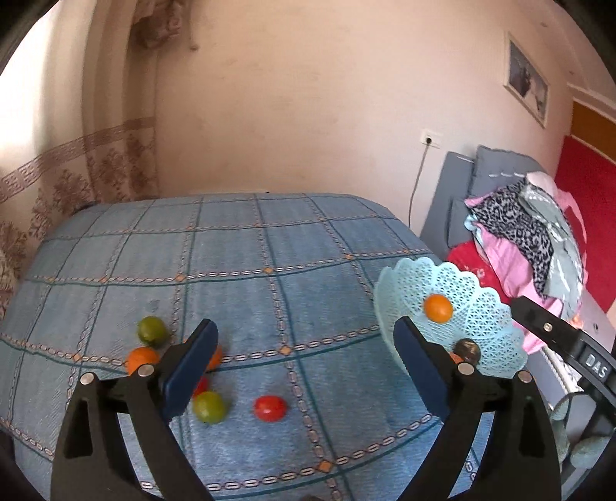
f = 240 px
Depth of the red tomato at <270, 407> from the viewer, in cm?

17 cm.

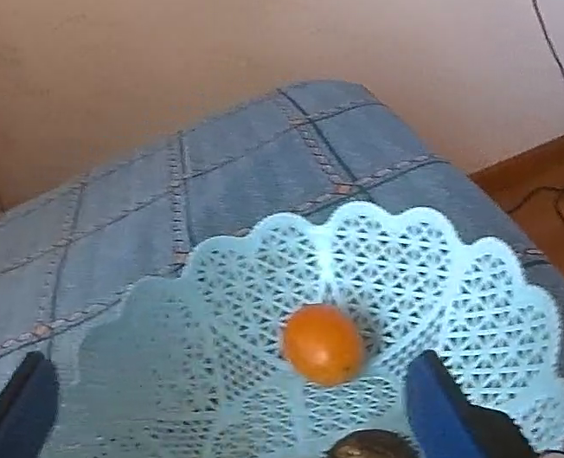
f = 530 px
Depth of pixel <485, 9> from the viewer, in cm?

122 cm.

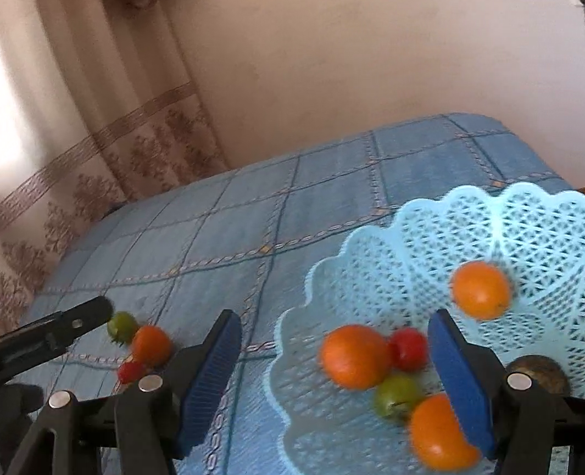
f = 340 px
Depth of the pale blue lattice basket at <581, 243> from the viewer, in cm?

15 cm.

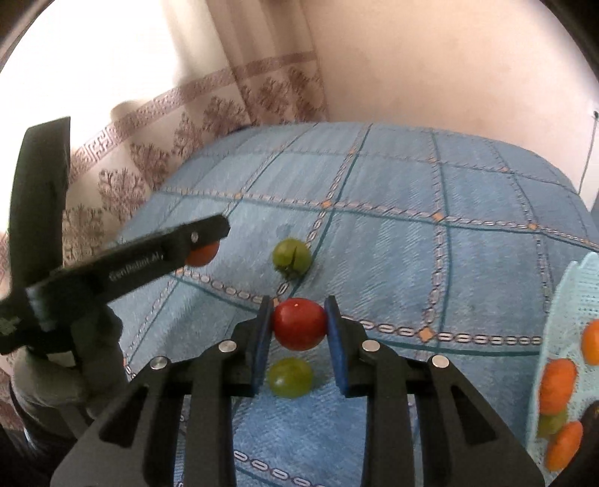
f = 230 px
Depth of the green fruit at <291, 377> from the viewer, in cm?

13 cm.

